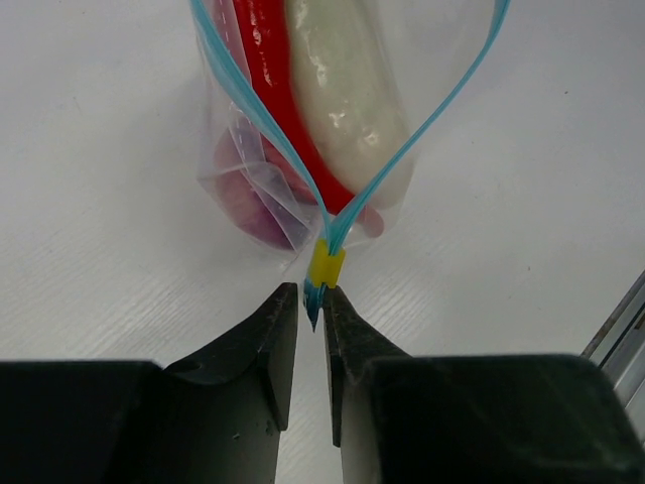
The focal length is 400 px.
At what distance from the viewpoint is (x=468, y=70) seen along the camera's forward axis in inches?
12.76

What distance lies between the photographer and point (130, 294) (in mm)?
240

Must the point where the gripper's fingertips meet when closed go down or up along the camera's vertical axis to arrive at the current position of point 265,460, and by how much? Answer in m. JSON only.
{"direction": "down", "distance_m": 0.026}

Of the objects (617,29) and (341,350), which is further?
(617,29)

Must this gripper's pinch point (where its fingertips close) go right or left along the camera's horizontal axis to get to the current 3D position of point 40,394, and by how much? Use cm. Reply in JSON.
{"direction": "left", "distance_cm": 1.8}

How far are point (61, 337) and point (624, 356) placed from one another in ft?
1.340

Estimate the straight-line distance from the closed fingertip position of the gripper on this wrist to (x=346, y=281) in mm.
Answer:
126

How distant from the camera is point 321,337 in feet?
0.863

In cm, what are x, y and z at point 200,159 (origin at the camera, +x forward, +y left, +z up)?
(26.3, 8.4, 5.9)

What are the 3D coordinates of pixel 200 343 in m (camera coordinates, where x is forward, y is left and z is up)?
(0.245, 0.078, -0.060)

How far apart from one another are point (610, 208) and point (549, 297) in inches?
4.14

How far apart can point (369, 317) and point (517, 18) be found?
0.972 feet

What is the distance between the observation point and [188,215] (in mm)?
256

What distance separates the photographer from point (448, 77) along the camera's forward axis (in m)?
0.320

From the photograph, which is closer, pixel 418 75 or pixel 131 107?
pixel 131 107

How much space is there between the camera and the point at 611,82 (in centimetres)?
36.0

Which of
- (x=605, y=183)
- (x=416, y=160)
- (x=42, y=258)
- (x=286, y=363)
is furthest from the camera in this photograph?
(x=605, y=183)

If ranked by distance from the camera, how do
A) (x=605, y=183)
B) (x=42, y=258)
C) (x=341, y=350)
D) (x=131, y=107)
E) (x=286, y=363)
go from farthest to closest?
(x=605, y=183), (x=131, y=107), (x=42, y=258), (x=286, y=363), (x=341, y=350)

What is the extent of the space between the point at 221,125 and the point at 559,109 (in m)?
0.288

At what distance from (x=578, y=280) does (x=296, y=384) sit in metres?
0.242

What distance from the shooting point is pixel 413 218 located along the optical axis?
0.293 m

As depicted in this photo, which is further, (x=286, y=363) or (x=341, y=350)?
(x=286, y=363)

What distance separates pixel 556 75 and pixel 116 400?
41.9 centimetres

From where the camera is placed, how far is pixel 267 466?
81mm

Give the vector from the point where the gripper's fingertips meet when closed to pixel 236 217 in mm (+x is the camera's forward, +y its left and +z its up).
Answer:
(112, 53, 36)

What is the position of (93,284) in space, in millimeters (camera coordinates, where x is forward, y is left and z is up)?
(236, 140, -22)

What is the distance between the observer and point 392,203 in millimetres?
291
